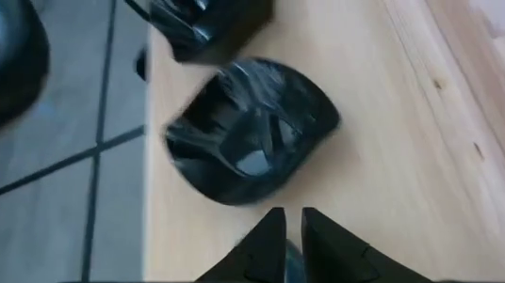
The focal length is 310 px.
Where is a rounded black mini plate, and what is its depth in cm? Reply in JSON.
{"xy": [251, 132], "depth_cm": 17.5}
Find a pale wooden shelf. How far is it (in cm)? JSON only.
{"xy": [386, 167], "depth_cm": 15.6}
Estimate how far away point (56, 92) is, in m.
2.570
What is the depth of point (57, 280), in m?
1.819
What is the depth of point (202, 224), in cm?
19.8
